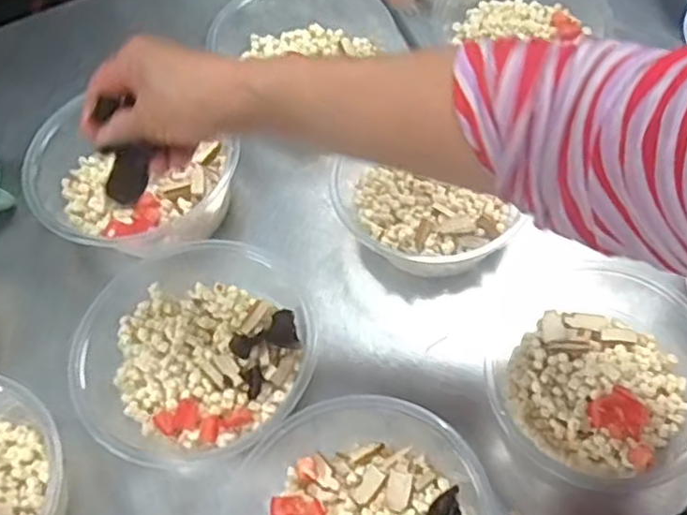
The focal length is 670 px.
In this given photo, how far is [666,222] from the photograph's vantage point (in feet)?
0.90

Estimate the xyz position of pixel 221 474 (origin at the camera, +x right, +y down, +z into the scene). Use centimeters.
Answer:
(-8.8, 16.6, 52.1)

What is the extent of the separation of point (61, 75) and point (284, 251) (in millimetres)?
335

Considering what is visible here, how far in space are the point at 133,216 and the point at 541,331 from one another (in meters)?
0.35

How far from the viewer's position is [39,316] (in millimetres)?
621

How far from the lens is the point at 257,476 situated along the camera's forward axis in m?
0.52

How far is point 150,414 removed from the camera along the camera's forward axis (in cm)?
50.8

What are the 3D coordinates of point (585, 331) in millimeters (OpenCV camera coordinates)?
(186, 56, 482)

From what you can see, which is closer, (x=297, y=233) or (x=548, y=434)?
(x=548, y=434)

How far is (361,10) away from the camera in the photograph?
2.448 feet

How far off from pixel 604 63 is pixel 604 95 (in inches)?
0.84

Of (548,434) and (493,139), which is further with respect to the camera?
(548,434)

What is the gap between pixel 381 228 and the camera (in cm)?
56.2

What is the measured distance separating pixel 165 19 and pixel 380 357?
0.48m

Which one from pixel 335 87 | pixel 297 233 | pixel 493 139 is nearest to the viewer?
pixel 493 139

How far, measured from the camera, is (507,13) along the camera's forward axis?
2.173 feet

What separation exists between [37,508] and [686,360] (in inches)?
19.05

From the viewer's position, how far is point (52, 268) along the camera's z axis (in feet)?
2.08

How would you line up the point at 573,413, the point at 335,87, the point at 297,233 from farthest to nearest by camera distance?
the point at 297,233, the point at 573,413, the point at 335,87

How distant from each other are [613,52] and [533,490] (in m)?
0.33

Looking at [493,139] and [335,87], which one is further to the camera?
[335,87]

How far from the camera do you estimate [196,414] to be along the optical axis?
499 mm

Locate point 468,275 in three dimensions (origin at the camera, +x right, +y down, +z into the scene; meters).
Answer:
(0.112, 0.016, 0.575)
